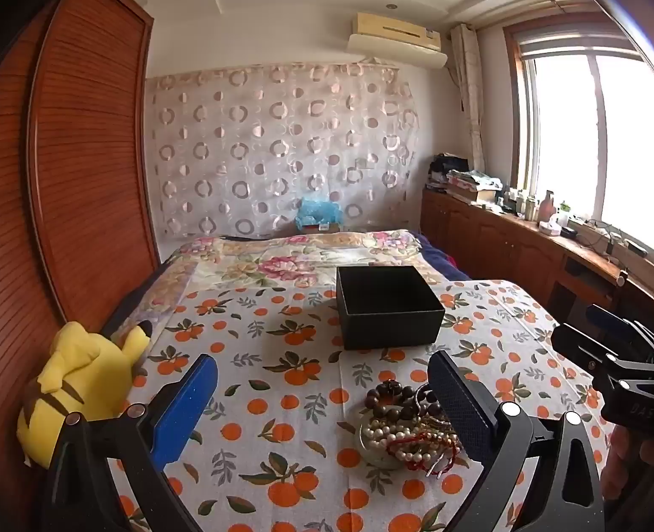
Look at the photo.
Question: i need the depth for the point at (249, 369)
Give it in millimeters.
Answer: Approximately 283 mm.

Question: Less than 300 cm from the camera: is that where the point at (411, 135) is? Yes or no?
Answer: Yes.

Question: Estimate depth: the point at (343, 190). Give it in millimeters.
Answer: Approximately 2168 mm.

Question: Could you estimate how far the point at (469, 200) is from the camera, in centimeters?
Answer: Approximately 168 cm.

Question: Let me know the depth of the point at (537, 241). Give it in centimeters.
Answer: Approximately 109 cm.

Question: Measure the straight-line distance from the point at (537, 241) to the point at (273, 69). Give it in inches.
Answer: Approximately 87 in.

